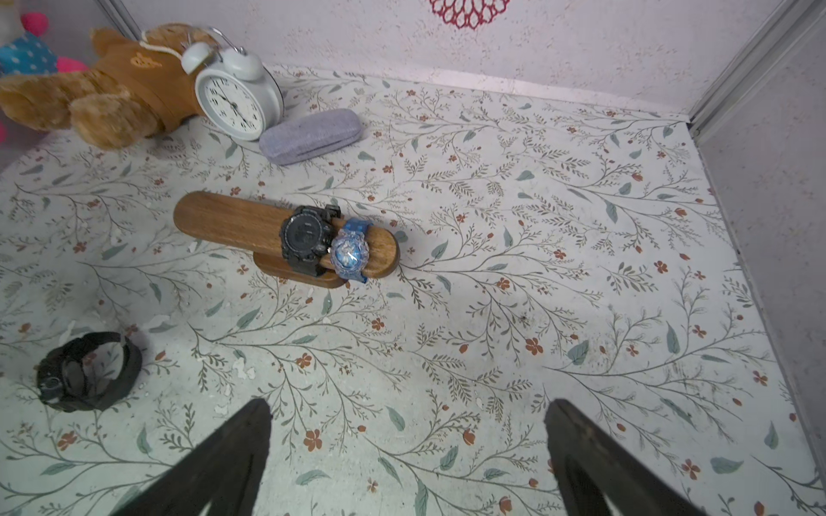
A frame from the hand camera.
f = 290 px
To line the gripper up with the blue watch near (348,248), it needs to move 61mm to the left.
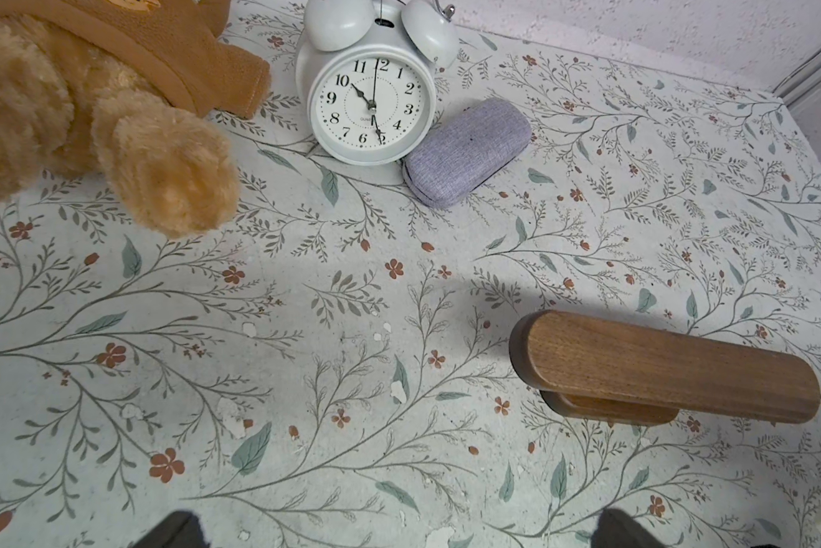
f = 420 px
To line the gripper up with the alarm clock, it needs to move 21mm to the left.
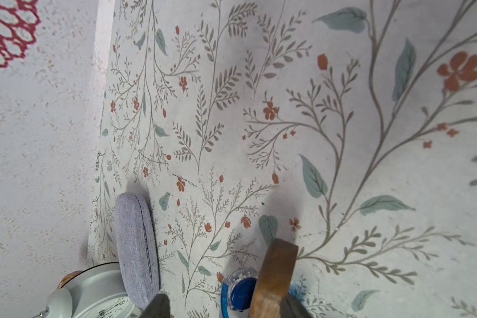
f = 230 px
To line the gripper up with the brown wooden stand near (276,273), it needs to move 31mm to the right.
